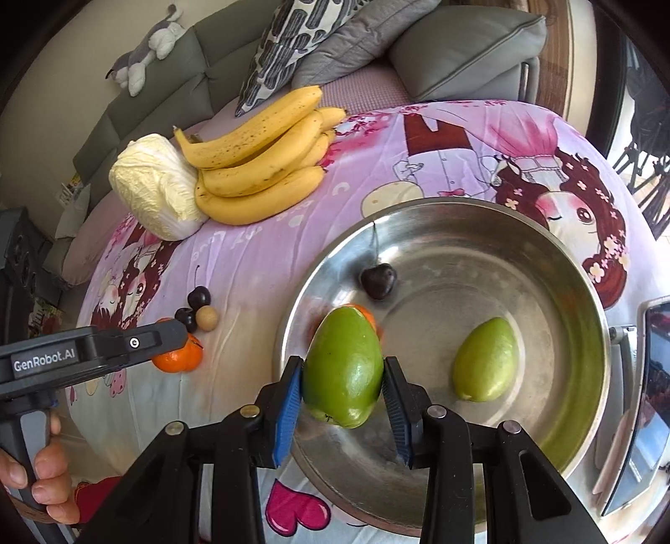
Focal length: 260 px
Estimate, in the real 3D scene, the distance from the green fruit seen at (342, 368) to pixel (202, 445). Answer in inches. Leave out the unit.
2.4
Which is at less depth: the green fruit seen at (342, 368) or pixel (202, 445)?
pixel (202, 445)
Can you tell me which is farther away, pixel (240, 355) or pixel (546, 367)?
pixel (240, 355)
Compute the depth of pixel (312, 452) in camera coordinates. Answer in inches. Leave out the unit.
5.6
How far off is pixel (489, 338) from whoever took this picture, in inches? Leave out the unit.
5.2
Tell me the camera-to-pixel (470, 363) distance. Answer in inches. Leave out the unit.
5.2
